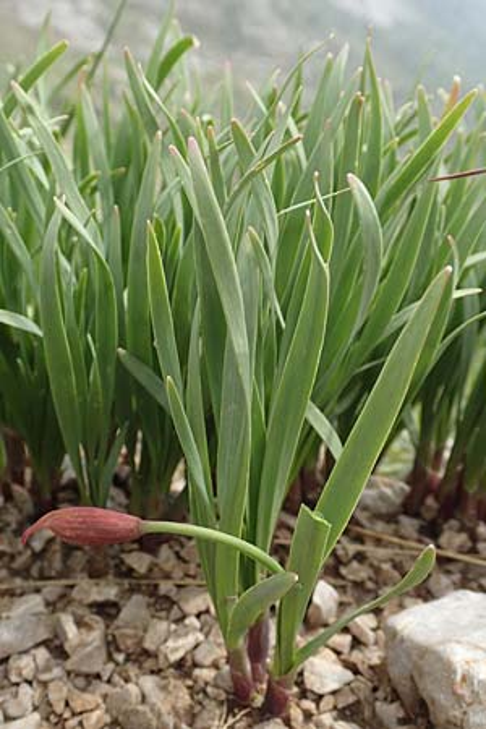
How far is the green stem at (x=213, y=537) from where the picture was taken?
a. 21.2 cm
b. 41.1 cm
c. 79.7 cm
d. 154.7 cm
b
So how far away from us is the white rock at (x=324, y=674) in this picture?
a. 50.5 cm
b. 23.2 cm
a
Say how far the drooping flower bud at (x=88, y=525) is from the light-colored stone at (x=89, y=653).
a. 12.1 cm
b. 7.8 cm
a
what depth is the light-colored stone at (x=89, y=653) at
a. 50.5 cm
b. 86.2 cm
a
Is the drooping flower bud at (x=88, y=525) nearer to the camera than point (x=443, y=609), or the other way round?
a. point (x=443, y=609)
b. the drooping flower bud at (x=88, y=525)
b
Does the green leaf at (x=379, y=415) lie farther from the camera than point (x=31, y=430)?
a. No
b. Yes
a
